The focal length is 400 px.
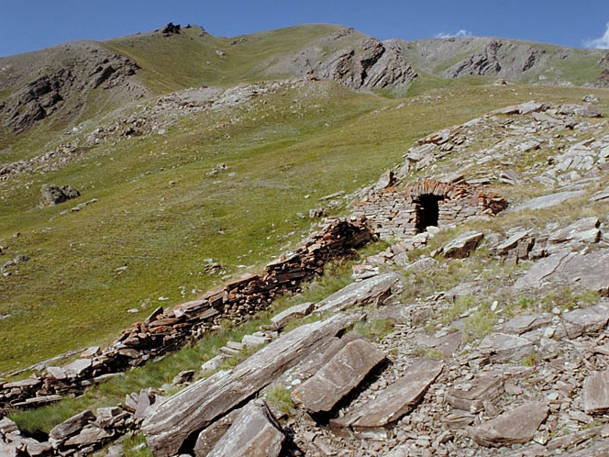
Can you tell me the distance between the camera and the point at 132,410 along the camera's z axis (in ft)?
33.9

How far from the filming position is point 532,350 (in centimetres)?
763

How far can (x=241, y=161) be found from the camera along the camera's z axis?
168 ft

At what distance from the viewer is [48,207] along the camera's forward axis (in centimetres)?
4637

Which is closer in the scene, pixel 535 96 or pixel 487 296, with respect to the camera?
pixel 487 296

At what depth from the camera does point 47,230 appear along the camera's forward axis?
3364 centimetres

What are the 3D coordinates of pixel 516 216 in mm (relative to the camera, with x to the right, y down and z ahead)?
(7320, -427, 13923)

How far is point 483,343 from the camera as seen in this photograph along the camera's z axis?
8219mm

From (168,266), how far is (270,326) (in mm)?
13606

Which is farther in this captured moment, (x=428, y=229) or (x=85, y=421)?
(x=428, y=229)

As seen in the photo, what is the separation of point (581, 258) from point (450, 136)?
64.5 feet

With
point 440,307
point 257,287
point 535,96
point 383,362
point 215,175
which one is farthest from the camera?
point 535,96

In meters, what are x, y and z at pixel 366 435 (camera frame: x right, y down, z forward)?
(1.09, 3.63, 7.08)

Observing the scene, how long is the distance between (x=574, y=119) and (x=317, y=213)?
58.3 ft

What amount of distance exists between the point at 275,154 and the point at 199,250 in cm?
2792

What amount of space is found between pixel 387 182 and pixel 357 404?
20027 mm

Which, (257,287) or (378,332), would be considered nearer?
(378,332)

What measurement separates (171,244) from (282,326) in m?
17.1

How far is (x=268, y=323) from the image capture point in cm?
1360

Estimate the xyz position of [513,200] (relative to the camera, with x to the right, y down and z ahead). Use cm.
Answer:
(867, -116, 1679)

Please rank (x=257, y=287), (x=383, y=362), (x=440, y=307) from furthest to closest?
1. (x=257, y=287)
2. (x=440, y=307)
3. (x=383, y=362)

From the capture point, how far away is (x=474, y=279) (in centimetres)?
1110

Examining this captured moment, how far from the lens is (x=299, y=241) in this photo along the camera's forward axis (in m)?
23.4
